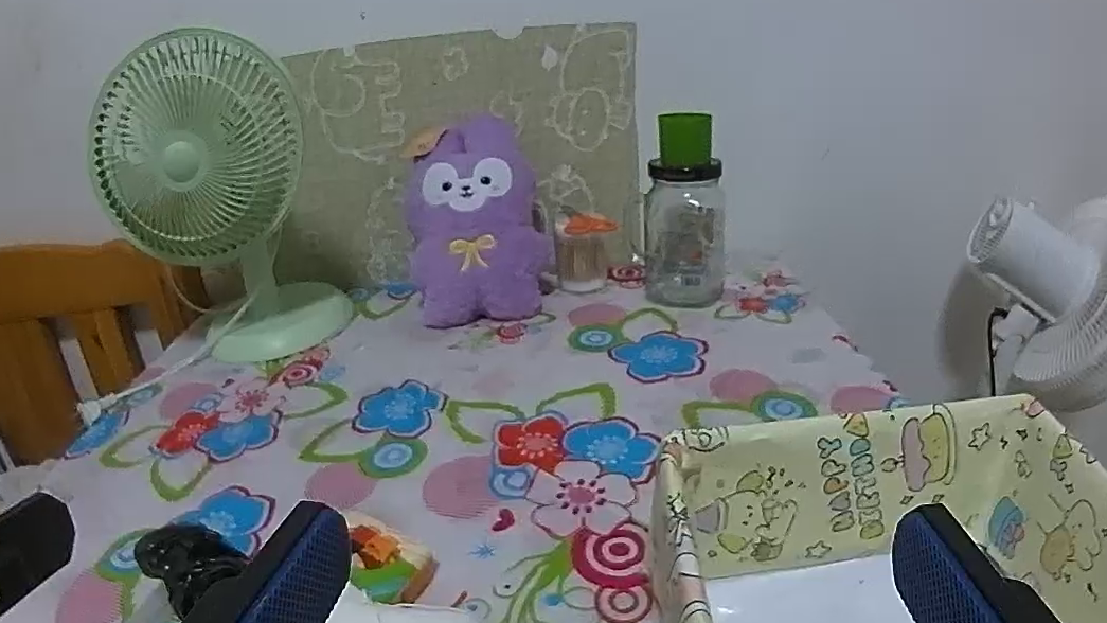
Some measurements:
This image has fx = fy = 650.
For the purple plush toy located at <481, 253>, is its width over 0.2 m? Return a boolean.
False
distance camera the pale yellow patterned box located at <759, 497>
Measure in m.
I'd estimate 0.283 m.
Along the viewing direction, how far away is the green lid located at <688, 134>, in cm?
I'd estimate 58.8 cm.
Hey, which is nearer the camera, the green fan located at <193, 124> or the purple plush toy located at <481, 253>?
Closer: the green fan
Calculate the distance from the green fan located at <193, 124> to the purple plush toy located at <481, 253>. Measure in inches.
About 11.7 in.
